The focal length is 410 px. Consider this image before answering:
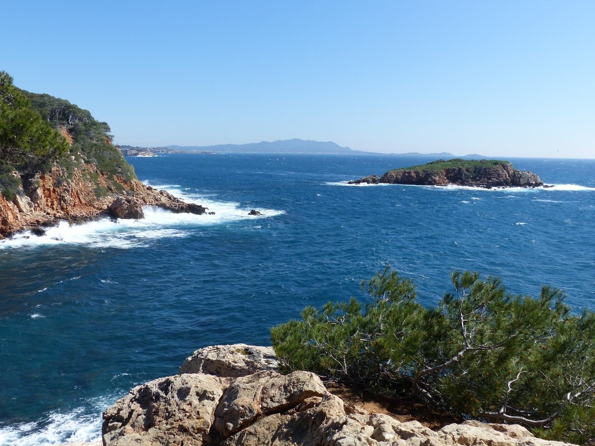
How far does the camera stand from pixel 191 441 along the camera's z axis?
25.4 feet

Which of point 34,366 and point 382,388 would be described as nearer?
point 382,388

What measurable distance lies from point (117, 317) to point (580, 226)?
61950 millimetres

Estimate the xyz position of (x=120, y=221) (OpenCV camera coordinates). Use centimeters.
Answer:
(-2304, -19, 5322)

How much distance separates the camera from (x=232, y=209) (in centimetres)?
6581

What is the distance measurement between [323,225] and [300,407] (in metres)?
49.2

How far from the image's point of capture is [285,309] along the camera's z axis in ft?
90.7

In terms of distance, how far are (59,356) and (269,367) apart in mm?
15039

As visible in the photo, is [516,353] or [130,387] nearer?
[516,353]

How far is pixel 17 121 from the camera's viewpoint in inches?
888

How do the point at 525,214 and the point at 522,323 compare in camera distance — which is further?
the point at 525,214

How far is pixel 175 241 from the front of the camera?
45.3 m

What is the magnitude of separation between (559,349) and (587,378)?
76 cm

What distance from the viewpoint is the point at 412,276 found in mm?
33625

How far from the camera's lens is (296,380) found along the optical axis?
8.19m

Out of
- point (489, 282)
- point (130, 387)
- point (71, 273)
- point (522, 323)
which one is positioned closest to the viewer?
point (522, 323)

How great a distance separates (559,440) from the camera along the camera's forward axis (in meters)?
7.74

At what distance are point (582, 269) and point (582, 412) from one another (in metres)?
35.6

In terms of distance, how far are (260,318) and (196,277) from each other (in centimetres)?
1011

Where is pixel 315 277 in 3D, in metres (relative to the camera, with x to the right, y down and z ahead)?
(1.47, 4.52, 33.97)

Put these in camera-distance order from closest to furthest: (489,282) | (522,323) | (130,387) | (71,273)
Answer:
(522,323) → (489,282) → (130,387) → (71,273)

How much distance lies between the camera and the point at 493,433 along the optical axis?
6.79 m

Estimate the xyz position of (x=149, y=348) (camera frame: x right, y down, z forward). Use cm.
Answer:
(-811, 687, 2241)
